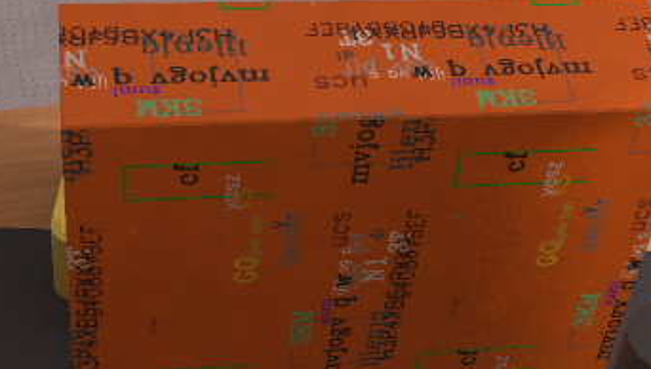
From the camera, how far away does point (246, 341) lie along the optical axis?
0.56 meters

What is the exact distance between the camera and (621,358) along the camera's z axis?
49.8 centimetres

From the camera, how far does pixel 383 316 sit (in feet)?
1.82

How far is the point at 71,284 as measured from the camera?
0.52 meters

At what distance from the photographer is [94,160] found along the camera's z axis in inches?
18.85

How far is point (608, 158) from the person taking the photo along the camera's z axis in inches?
20.06

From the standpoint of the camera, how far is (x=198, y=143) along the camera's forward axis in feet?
1.57

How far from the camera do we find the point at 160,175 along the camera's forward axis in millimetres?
488
